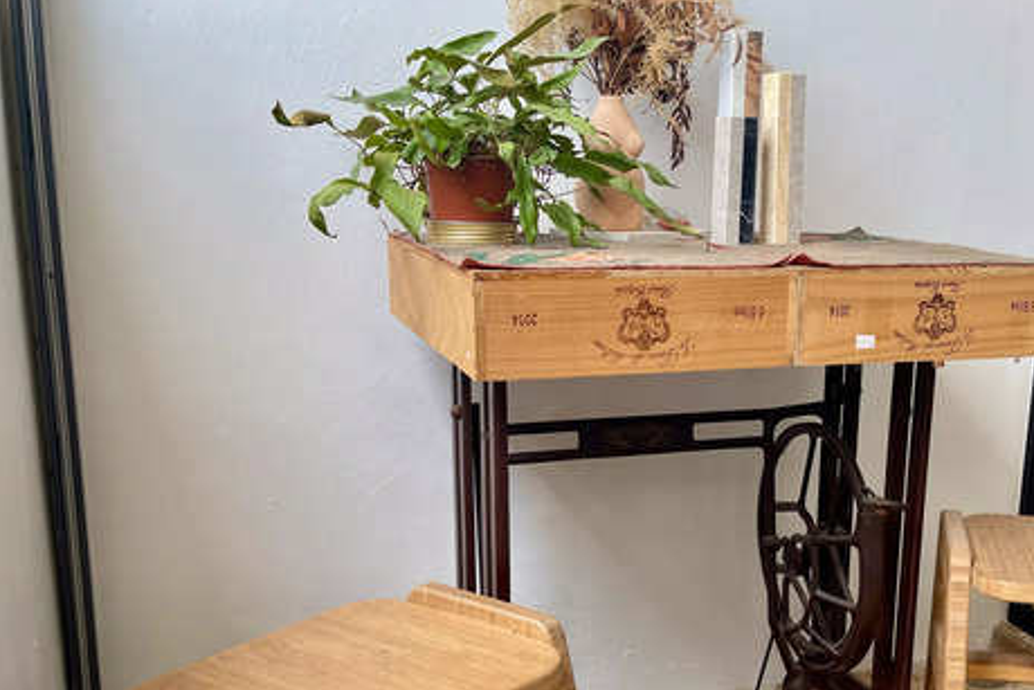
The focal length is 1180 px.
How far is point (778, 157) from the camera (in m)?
1.901
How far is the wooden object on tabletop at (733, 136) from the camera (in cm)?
187.7
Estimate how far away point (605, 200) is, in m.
1.944
